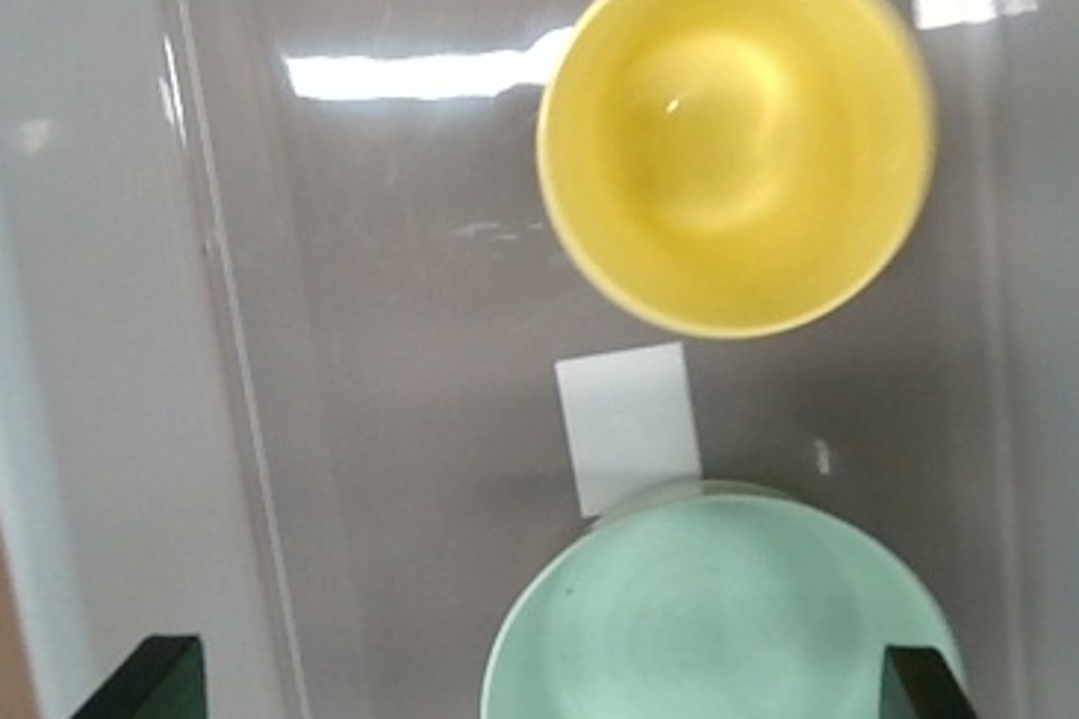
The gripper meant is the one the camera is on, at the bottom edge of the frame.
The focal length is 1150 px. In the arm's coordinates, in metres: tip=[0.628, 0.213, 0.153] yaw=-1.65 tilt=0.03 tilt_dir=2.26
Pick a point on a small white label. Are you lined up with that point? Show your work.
Small white label: pixel (626, 431)
Spot straight below the gripper: (593, 439)
Gap right in the image ≈ 0.009 m
Gap up in the image ≈ 0.003 m
Image right, in the arm's axes = (cos(yaw), sin(yaw)) = (cos(-1.65), sin(-1.65)) = (-0.079, -0.997)
Image up, in the arm's axes = (-sin(yaw), cos(yaw)) = (0.997, -0.079)
Move = gap right × image right + gap up × image up = 0.009 × (-0.079, -0.997) + 0.003 × (0.997, -0.079) = (0.002, -0.009) m
New position = tip + move = (0.628, 0.213) + (0.002, -0.009) = (0.630, 0.204) m
Length of the move = √(0.002² + (-0.009)²) = 0.009 m
Lined up (within 0.02 m)? 0.009 < 0.02, so yes
